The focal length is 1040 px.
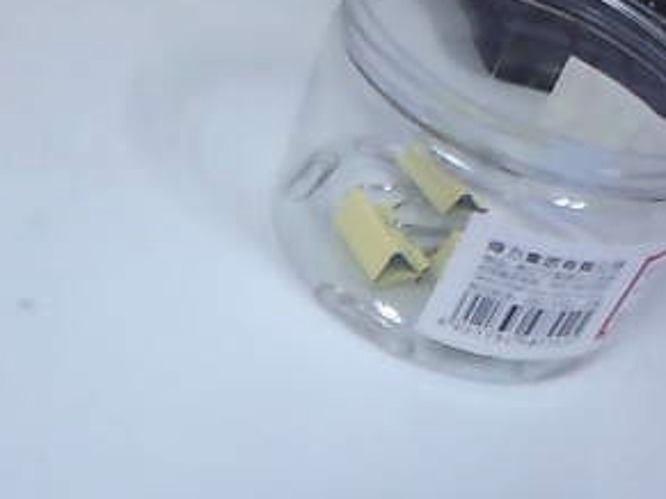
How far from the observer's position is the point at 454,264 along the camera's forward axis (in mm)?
235

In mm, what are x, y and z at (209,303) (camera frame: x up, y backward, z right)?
(-13, -244, -29)

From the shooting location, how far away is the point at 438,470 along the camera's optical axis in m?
0.227

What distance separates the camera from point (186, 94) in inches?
12.18

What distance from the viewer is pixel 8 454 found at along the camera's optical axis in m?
0.195

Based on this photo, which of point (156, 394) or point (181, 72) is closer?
point (156, 394)

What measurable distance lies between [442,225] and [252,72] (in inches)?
4.64

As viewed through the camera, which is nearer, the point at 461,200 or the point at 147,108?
the point at 461,200

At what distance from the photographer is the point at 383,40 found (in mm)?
236

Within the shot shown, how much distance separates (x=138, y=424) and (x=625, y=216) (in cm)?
11.4

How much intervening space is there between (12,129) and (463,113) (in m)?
0.123

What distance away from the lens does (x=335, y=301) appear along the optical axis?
256 mm

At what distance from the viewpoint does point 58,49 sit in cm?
30.7

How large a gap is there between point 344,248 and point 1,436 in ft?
0.310

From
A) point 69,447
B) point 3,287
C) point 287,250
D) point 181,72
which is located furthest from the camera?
point 181,72

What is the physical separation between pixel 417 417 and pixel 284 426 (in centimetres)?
3.3

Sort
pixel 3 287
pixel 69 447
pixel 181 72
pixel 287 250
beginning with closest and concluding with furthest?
1. pixel 69 447
2. pixel 3 287
3. pixel 287 250
4. pixel 181 72

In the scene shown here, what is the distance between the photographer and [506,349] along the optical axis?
249mm

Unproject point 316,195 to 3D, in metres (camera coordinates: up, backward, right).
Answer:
(0.014, -0.263, -0.004)

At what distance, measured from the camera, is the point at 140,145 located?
0.928ft

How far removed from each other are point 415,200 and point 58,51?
129 millimetres

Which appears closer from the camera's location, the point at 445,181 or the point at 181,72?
the point at 445,181

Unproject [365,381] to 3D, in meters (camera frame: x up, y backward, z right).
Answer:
(-0.031, -0.240, 0.007)
